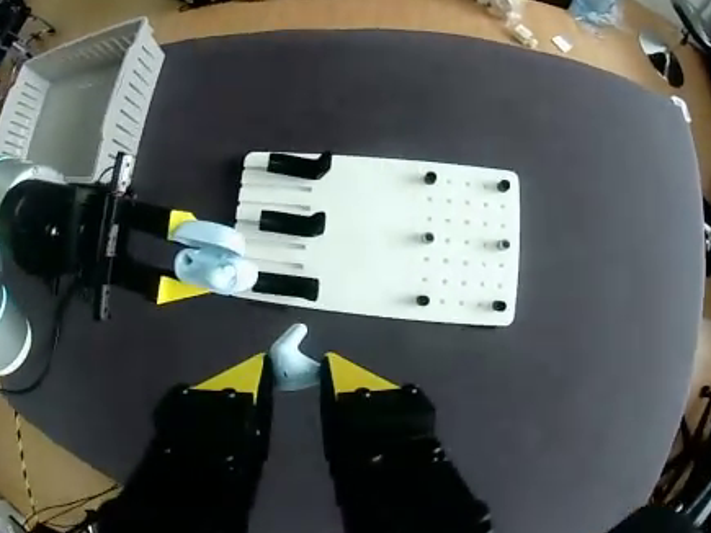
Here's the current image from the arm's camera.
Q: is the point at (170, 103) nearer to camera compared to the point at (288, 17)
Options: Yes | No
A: Yes
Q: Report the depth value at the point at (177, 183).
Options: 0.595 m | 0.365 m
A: 0.365 m
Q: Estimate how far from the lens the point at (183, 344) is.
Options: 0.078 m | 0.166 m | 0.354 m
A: 0.354 m
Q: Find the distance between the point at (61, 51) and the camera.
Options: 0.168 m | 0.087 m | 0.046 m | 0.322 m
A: 0.322 m
